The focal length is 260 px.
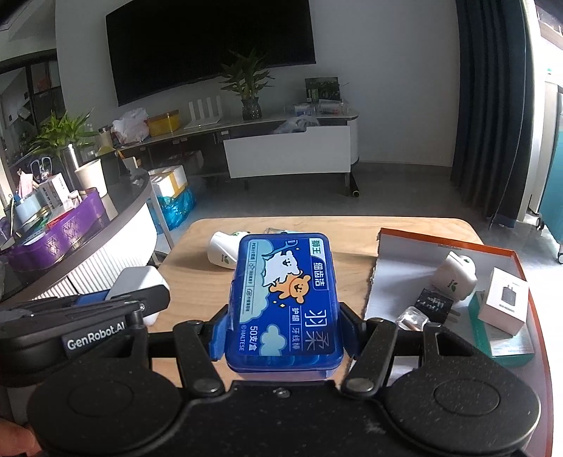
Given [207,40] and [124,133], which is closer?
[207,40]

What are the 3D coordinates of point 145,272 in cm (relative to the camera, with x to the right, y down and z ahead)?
(-9.7, 1.8, 16.8)

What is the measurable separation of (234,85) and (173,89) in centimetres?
49.9

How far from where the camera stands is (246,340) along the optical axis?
0.355ft

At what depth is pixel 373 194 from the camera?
131.4cm

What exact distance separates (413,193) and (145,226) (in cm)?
128.4

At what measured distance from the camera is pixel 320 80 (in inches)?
47.30

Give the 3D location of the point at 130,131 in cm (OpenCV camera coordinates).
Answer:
(-89.3, -68.0, 124.9)

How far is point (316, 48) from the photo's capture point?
112.6 cm

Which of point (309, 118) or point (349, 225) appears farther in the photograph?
point (309, 118)

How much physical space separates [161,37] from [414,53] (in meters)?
1.472

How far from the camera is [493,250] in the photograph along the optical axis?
0.287 m

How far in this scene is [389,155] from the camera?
4.774ft

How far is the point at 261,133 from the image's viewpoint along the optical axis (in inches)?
46.45

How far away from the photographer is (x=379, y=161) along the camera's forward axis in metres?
1.486

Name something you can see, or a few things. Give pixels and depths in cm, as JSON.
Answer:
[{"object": "white adapter", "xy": [454, 276], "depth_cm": 26.5}, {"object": "white carton", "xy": [505, 301], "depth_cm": 20.0}, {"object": "blue floss-pick box", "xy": [287, 302], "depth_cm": 12.0}, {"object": "orange-rimmed tray", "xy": [405, 253], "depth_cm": 34.9}]

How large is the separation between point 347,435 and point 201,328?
72 mm

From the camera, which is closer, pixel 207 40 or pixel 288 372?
pixel 288 372
